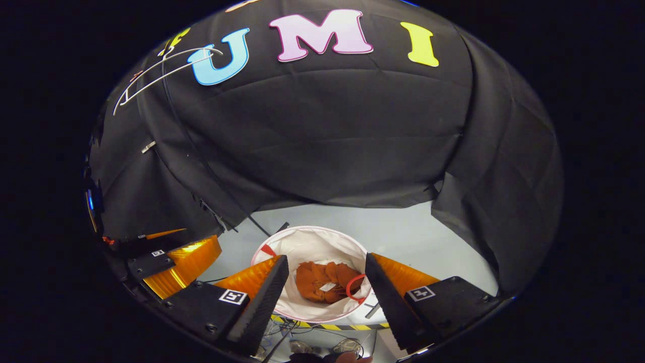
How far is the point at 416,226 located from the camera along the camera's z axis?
0.992 meters

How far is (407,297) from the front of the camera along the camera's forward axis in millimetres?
62

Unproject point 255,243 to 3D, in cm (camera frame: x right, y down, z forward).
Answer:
(-54.6, 57.4, 115.0)

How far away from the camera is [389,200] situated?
3.490 ft

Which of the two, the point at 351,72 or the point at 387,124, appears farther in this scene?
the point at 387,124

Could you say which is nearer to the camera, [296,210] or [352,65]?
[352,65]

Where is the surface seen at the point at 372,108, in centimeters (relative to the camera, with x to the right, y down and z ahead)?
(19.5, -32.7, 55.6)

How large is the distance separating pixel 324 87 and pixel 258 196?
0.852 metres

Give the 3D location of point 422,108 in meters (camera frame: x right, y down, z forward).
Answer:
(0.434, -0.365, 0.538)

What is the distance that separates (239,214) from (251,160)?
680 mm

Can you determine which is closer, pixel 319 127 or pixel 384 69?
pixel 384 69

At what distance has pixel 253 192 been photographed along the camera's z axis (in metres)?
0.985

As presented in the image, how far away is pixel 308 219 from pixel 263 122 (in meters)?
0.831

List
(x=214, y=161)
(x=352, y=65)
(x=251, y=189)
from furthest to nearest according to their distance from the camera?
(x=251, y=189)
(x=214, y=161)
(x=352, y=65)

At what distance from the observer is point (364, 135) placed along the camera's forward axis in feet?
2.166

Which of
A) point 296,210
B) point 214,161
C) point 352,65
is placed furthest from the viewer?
point 296,210

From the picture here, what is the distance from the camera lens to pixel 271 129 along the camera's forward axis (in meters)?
0.620

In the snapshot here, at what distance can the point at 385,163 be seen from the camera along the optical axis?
79.8 cm

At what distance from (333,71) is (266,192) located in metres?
0.879

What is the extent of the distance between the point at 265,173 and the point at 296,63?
2.056 ft

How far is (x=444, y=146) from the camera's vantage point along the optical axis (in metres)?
0.706

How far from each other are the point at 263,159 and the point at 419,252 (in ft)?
3.888

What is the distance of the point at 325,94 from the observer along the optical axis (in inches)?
20.10
